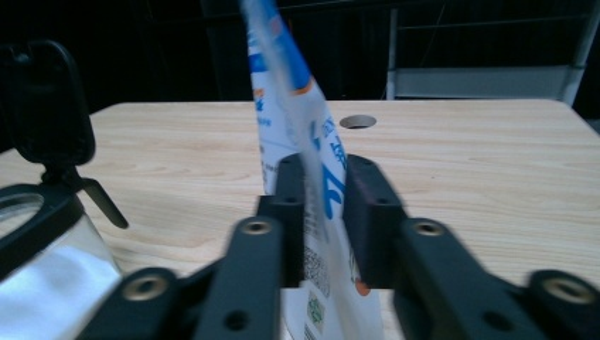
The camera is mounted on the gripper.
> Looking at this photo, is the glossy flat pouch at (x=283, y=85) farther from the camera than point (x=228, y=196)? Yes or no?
no
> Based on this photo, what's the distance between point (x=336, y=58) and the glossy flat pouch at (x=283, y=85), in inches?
60.6 in
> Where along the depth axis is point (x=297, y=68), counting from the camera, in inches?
4.0 in
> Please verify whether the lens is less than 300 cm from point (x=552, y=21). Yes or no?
yes
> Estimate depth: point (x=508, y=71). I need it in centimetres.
132.9 cm
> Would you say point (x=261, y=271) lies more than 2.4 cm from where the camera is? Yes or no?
yes
